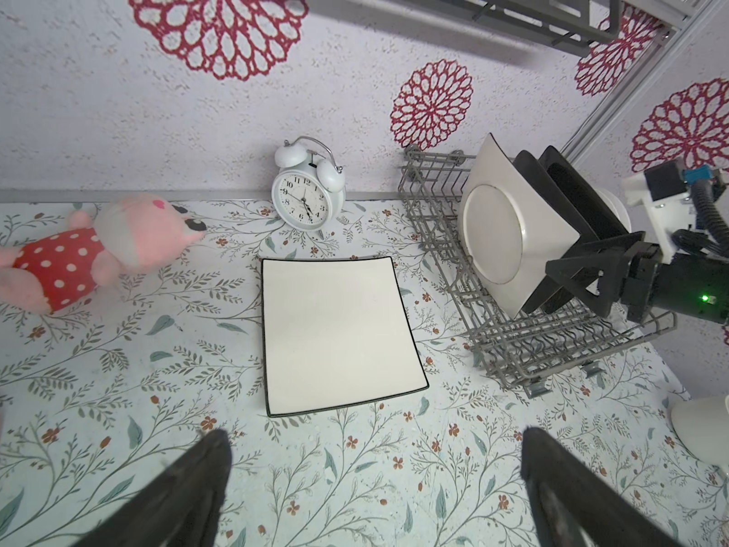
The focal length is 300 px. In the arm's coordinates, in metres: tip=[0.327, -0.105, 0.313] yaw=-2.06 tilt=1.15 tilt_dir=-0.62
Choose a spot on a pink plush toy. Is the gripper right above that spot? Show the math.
Pink plush toy: pixel (39, 276)
Going straight down, the gripper lands at: (296, 504)
Error right in the picture ≈ -0.297 m
Error up in the picture ≈ 0.177 m
Picture right, in the arm's axes = (cos(yaw), sin(yaw)) = (cos(-2.06), sin(-2.06)) = (-0.470, -0.883)
Picture up, in the arm's axes = (-sin(yaw), cos(yaw)) = (0.883, -0.470)
Move = error right * picture right + error up * picture up = -0.297 * (-0.470, -0.883) + 0.177 * (0.883, -0.470) = (0.296, 0.179) m
New position = tip + move = (0.327, -0.105) + (0.296, 0.179) = (0.623, 0.074) m
Distance to move = sqrt(0.296^2 + 0.179^2) = 0.346 m
Lined up (within 0.02 m)? 0.346 >= 0.02, so no
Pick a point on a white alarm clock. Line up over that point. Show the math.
White alarm clock: pixel (310, 179)
Going straight down, the gripper lands at: (296, 504)
Error right in the picture ≈ -0.046 m, after correcting for the viewing angle (in raw pixels, the point is right of the landing spot)
Error up in the picture ≈ 0.364 m
Picture right, in the arm's axes = (cos(yaw), sin(yaw)) = (cos(-2.06), sin(-2.06)) = (-0.470, -0.883)
Picture up, in the arm's axes = (-sin(yaw), cos(yaw)) = (0.883, -0.470)
Move = error right * picture right + error up * picture up = -0.046 * (-0.470, -0.883) + 0.364 * (0.883, -0.470) = (0.343, -0.130) m
New position = tip + move = (0.327, -0.105) + (0.343, -0.130) = (0.670, -0.235) m
Distance to move = sqrt(0.343^2 + (-0.130)^2) = 0.367 m
Already lined up (within 0.02 m)? 0.367 >= 0.02, so no
